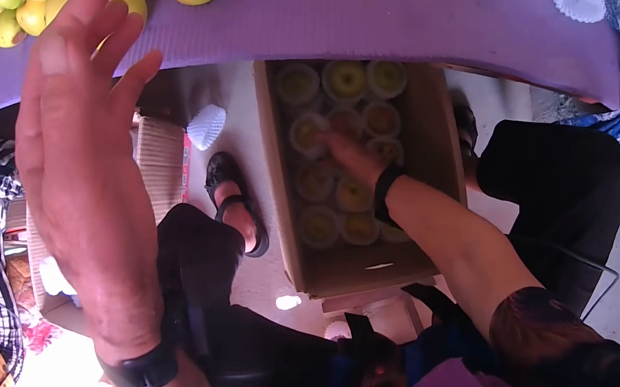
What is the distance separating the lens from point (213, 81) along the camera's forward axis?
0.691 metres

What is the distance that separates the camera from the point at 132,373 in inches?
5.24

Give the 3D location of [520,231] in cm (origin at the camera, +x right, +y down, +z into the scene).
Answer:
(27.8, 4.9, 34.6)

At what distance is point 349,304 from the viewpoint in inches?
27.12

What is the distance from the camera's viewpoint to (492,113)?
2.321ft

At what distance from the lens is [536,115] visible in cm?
69.6

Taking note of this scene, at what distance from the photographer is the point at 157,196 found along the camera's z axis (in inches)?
18.62

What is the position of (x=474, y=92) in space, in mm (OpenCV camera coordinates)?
(429, -268, 712)

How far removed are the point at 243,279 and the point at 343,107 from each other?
0.440 m

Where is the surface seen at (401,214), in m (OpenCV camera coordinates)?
(0.116, 0.027, 0.387)

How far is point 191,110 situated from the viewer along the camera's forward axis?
2.259ft

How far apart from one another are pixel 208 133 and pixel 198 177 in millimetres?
106

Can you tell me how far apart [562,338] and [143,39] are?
17.12 inches

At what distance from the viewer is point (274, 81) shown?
0.570 meters

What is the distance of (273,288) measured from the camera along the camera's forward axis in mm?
708
